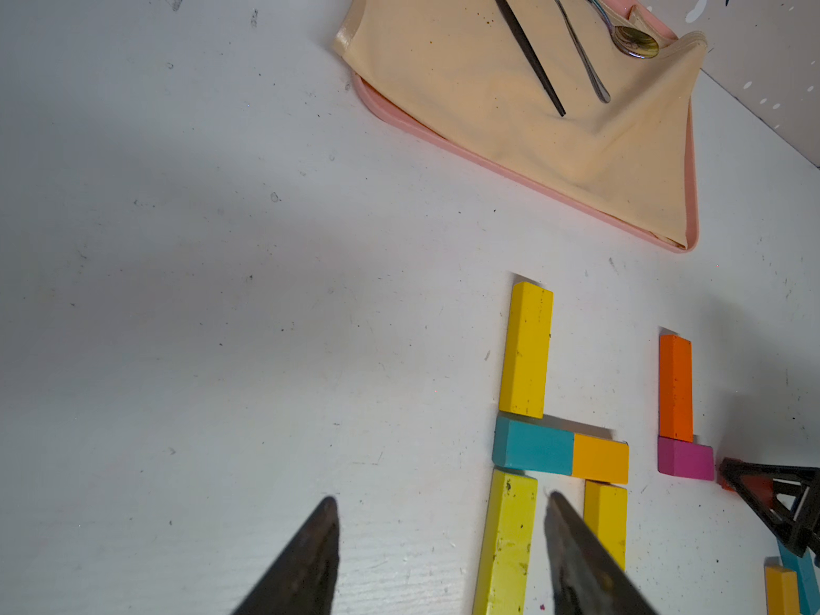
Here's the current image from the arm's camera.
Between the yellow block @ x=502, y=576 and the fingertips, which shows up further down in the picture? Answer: the yellow block @ x=502, y=576
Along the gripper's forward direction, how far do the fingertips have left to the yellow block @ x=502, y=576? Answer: roughly 6.3 cm
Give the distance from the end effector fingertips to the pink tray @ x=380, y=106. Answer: roughly 23.0 cm
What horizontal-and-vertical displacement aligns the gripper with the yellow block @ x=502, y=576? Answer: 3.9 cm to the right; 15.0 cm down
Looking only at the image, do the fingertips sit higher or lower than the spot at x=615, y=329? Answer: lower
